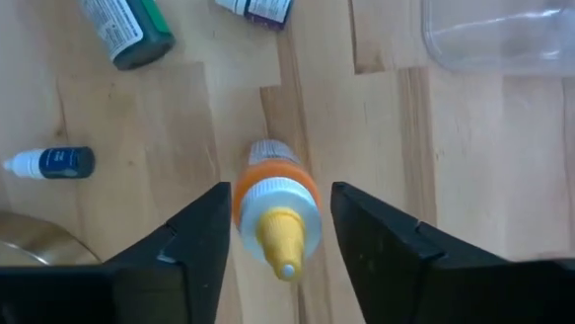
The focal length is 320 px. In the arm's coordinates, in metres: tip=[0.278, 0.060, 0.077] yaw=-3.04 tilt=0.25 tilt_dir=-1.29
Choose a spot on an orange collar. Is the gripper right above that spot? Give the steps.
Orange collar: pixel (244, 191)
Going straight down, the gripper lands at: (289, 200)
Gap right in the picture ≈ -0.015 m
Gap up in the picture ≈ 0.005 m
Picture right, in the arm's axes = (cos(yaw), sin(yaw)) = (cos(-3.04), sin(-3.04)) = (-0.995, -0.101)
Picture up, in the arm's axes = (-sin(yaw), cos(yaw)) = (0.101, -0.995)
Move = gap right × picture right + gap up × picture up = -0.015 × (-0.995, -0.101) + 0.005 × (0.101, -0.995) = (0.015, -0.003) m
New position = tip + move = (0.278, 0.060) + (0.015, -0.003) = (0.293, 0.057) m
Length of the move = √(0.015² + (-0.003)²) = 0.015 m
Lined up (within 0.02 m)? 0.015 < 0.02, so yes
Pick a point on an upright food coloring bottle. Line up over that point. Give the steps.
Upright food coloring bottle: pixel (274, 201)
Going straight down, the gripper lands at: (289, 200)
Gap right in the picture ≈ -0.005 m
Gap up in the picture ≈ 0.004 m
Picture right, in the arm's axes = (cos(yaw), sin(yaw)) = (cos(-3.04), sin(-3.04)) = (-0.995, -0.101)
Picture up, in the arm's axes = (-sin(yaw), cos(yaw)) = (0.101, -0.995)
Move = gap right × picture right + gap up × picture up = -0.005 × (-0.995, -0.101) + 0.004 × (0.101, -0.995) = (0.005, -0.003) m
New position = tip + move = (0.278, 0.060) + (0.005, -0.003) = (0.283, 0.057) m
Length of the move = √(0.005² + (-0.003)²) = 0.006 m
Lined up before the move (within 0.02 m)? 0.006 < 0.02, so yes
